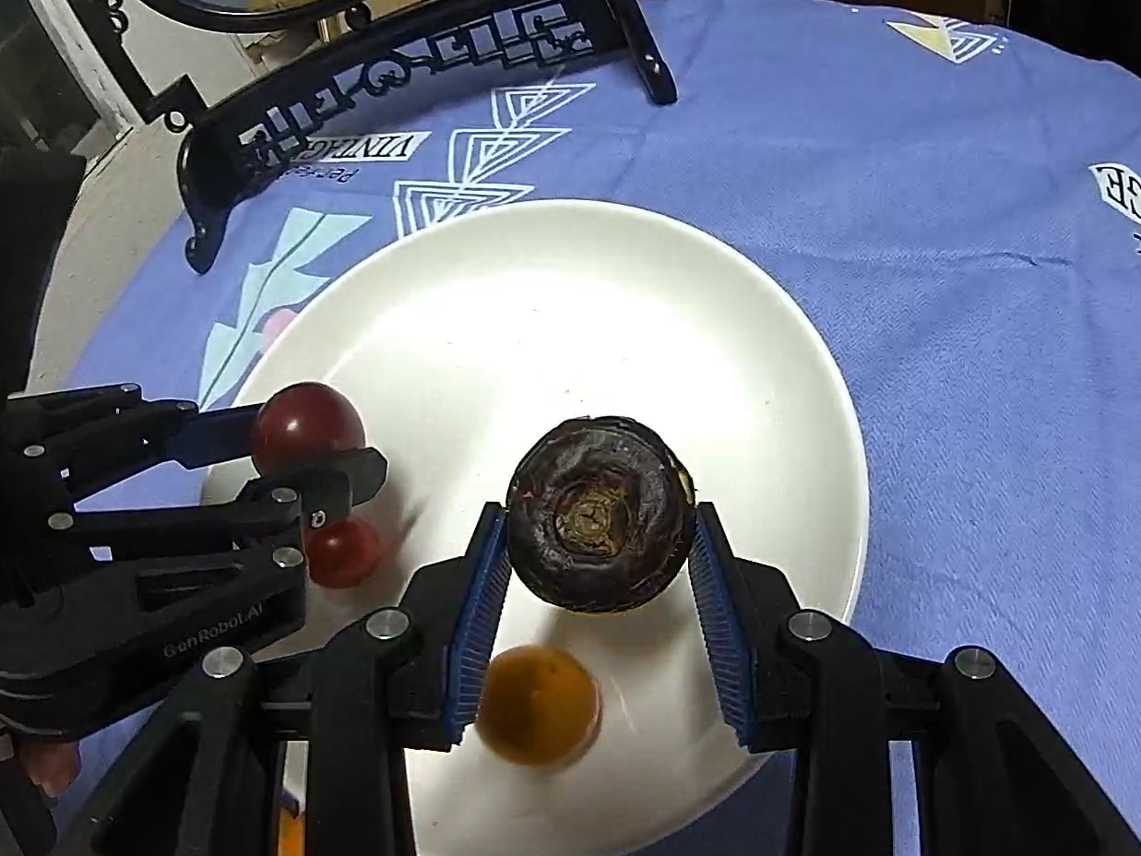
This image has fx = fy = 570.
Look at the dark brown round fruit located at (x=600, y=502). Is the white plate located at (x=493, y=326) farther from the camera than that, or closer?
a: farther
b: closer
a
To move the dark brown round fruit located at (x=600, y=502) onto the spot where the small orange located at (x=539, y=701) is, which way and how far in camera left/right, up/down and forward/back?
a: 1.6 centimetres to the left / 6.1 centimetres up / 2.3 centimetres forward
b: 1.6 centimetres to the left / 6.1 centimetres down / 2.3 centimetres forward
b
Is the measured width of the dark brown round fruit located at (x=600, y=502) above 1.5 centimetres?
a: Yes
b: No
a
